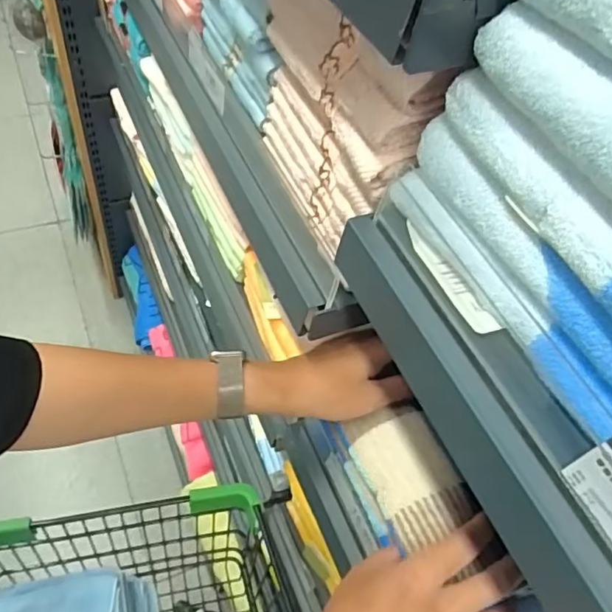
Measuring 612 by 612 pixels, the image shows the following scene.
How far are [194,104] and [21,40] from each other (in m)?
0.835

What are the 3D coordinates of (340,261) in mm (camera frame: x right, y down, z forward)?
(19, -27, 339)

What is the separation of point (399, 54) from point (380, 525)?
13.57 inches

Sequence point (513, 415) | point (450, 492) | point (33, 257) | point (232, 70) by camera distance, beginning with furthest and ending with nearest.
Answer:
point (33, 257)
point (232, 70)
point (450, 492)
point (513, 415)

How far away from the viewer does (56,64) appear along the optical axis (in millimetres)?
1190

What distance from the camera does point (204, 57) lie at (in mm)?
527

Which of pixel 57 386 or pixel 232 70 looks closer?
pixel 57 386

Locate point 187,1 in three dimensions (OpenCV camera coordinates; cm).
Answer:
(-12.5, -31.4, 57.1)

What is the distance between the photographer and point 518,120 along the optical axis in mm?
231

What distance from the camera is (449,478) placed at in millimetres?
419

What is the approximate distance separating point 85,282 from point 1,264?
36.5 cm

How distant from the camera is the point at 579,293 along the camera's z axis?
9.11 inches

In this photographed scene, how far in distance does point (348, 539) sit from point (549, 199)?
1.262 ft

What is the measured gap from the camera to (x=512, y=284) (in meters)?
0.262

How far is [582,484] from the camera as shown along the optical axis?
0.229m

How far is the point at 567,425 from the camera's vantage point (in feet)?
0.830

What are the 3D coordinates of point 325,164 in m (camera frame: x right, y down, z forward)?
(0.012, -0.099, 0.396)

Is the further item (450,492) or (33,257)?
(33,257)

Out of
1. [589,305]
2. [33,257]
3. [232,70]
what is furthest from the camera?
[33,257]

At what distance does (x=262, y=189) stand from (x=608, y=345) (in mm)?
313

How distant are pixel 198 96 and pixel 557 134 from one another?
42.8cm

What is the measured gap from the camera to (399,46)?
23.4cm

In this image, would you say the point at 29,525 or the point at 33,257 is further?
the point at 33,257
